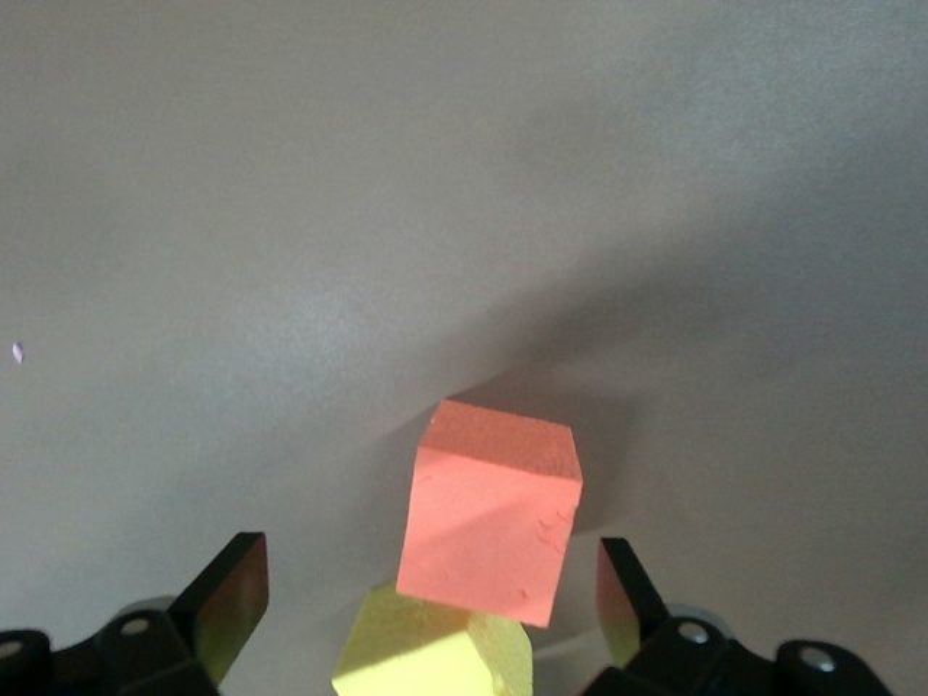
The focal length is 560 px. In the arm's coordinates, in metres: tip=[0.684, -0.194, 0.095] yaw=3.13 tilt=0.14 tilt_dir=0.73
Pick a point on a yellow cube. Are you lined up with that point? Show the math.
Yellow cube: at (432, 657)
Where the gripper would land: (451, 505)
Error right in the picture ≈ -0.009 m
Error up in the picture ≈ -0.066 m
Picture right, in the arm's axes = (cos(yaw), sin(yaw)) = (cos(3.13), sin(3.13)) = (-1.000, 0.012)
Picture up, in the arm's axes = (-sin(yaw), cos(yaw)) = (-0.012, -1.000)
Move = error right · picture right + error up · picture up = -0.009 · (-1.000, 0.012) + (-0.066) · (-0.012, -1.000) = (0.010, 0.066) m
Goal = tip + move = (0.684, -0.194) + (0.010, 0.066) = (0.694, -0.128) m
Distance to move = √(0.010² + 0.066²) = 0.067 m
Lined up (within 0.02 m)? 0.067 ≥ 0.02, so no
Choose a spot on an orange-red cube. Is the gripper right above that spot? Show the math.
Orange-red cube: at (485, 531)
Where the gripper would land: (451, 505)
Error right in the picture ≈ 0.012 m
Error up in the picture ≈ -0.010 m
Picture right, in the arm's axes = (cos(yaw), sin(yaw)) = (cos(3.13), sin(3.13)) = (-1.000, 0.012)
Picture up, in the arm's axes = (-sin(yaw), cos(yaw)) = (-0.012, -1.000)
Move = error right · picture right + error up · picture up = 0.012 · (-1.000, 0.012) + (-0.010) · (-0.012, -1.000) = (-0.012, 0.010) m
Goal = tip + move = (0.684, -0.194) + (-0.012, 0.010) = (0.672, -0.184) m
Distance to move = √((-0.012)² + 0.010²) = 0.016 m
Lined up (within 0.02 m)? 0.016 < 0.02, so yes
